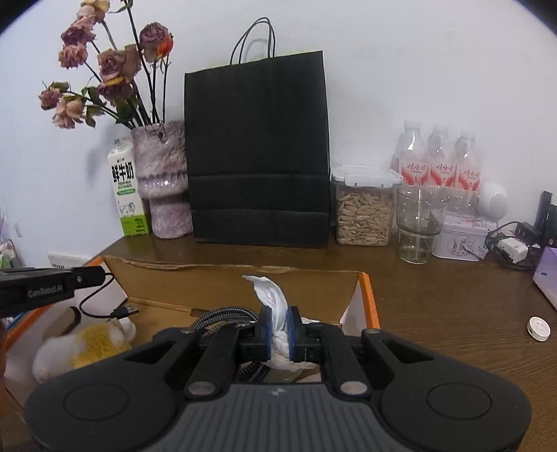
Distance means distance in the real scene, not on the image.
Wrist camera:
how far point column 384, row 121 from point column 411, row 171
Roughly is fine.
12 centimetres
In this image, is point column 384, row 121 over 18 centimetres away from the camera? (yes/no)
yes
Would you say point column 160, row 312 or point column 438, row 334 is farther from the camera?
point column 160, row 312
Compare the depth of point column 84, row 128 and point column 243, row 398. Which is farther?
point column 84, row 128
